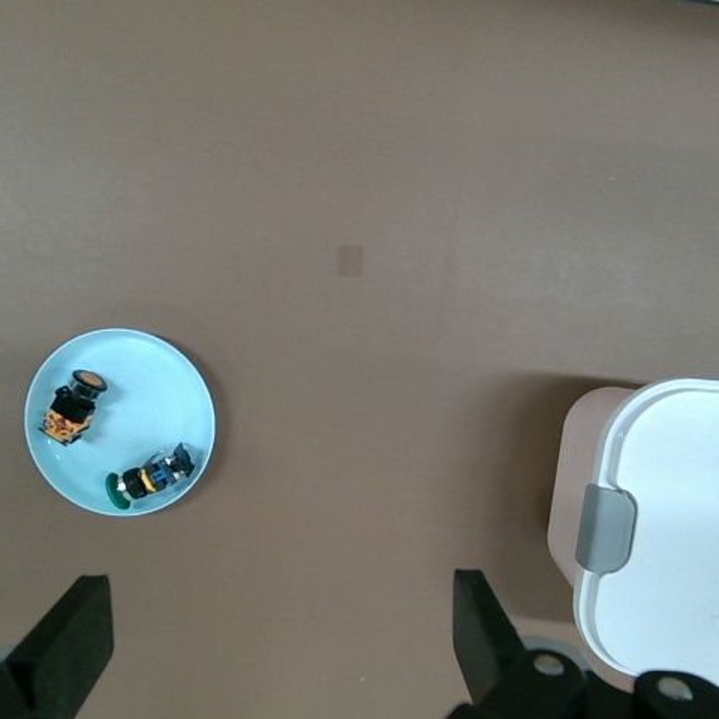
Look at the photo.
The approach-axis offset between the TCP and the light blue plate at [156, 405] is 41.1 centimetres.
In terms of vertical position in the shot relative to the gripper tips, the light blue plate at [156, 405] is further up.
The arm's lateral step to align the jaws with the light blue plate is 15.5 centimetres to the left.
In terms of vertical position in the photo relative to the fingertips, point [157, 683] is further down.
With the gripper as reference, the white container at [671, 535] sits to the right.
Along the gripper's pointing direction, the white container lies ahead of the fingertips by 26.3 centimetres.
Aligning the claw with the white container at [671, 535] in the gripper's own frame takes 27.3 centimetres to the right and 8.9 centimetres down.
